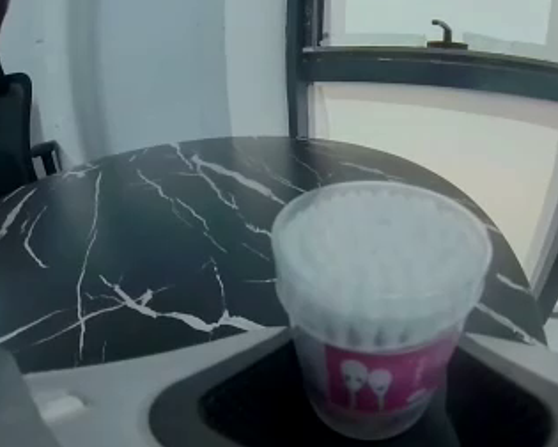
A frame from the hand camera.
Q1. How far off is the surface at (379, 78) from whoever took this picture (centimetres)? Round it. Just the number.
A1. 67

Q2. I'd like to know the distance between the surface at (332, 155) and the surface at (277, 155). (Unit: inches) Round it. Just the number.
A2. 4

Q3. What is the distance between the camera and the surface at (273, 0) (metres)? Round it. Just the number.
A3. 0.63

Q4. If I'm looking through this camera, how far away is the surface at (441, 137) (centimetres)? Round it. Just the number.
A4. 68

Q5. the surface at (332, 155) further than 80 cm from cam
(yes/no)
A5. no

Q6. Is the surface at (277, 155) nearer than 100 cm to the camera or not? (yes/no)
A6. yes

